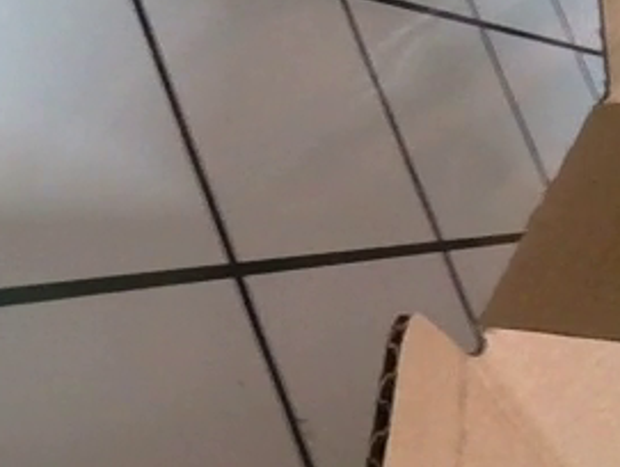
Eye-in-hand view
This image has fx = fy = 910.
[INFO] pixel [300, 342]-to-pixel [261, 14] depth gap: 5 cm
[INFO] nearest to cam (pixel [14, 60]|pixel [179, 58]): pixel [14, 60]
[INFO] depth reading for pixel [117, 138]: 23 cm
[INFO] pixel [543, 154] depth (from camera): 40 cm
[INFO] direct distance pixel [543, 154]–pixel [300, 342]: 20 cm
[INFO] spatial distance pixel [261, 14] to pixel [408, 33]: 8 cm
[INFO] lens-to-pixel [408, 33] distance: 36 cm
